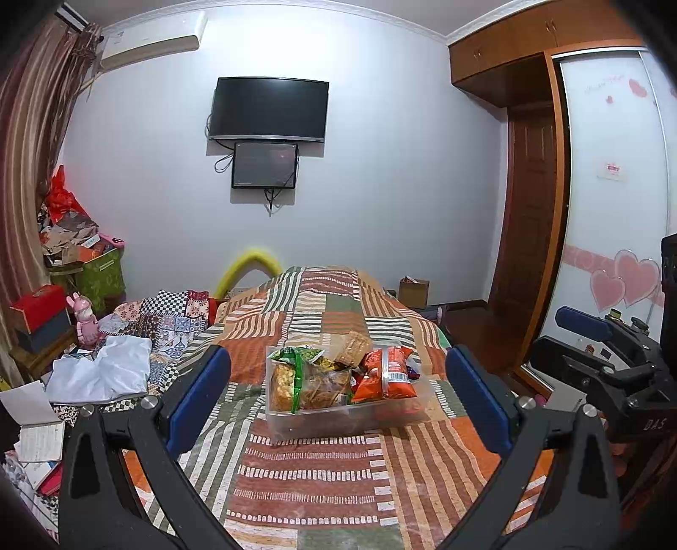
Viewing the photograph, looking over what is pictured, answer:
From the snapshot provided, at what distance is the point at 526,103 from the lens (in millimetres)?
1508

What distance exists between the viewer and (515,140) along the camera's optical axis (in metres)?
1.770

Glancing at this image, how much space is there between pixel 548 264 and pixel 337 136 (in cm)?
151.3

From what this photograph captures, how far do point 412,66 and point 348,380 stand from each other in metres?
2.197

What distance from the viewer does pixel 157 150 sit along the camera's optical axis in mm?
1247

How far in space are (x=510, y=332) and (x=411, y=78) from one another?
2270 mm

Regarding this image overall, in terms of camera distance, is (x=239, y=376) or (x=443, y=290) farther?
(x=443, y=290)

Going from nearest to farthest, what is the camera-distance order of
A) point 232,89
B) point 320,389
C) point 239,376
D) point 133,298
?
point 320,389 < point 239,376 < point 232,89 < point 133,298

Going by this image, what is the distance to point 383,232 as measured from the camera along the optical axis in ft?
6.098

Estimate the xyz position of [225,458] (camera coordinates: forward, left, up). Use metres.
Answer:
(0.271, 0.160, -0.260)

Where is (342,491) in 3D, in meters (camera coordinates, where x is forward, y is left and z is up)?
(0.233, -0.003, -0.266)

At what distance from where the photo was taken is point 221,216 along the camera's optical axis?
1516mm

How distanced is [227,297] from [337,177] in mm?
1099

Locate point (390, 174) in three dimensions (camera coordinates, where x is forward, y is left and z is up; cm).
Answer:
(174.6, -36.4, 70.2)

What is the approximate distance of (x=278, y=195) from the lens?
158.0 centimetres

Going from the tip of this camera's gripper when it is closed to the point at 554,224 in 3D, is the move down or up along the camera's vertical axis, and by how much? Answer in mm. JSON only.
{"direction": "up", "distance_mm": 297}

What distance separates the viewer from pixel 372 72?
4.808 ft

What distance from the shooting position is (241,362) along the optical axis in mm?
495

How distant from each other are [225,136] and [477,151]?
200.8cm

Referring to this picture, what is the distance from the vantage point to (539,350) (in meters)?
0.103

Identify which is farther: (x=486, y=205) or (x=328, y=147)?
(x=486, y=205)

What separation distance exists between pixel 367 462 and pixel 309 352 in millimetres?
188

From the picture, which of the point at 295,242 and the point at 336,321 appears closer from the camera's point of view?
the point at 336,321

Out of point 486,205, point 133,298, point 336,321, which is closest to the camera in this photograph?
point 336,321

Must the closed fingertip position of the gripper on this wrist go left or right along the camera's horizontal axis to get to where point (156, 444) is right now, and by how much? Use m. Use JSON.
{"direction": "left", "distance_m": 0.051}

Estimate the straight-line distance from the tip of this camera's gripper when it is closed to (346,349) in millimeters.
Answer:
284

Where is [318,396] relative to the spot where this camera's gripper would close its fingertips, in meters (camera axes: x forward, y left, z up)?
(0.180, 0.027, -0.125)
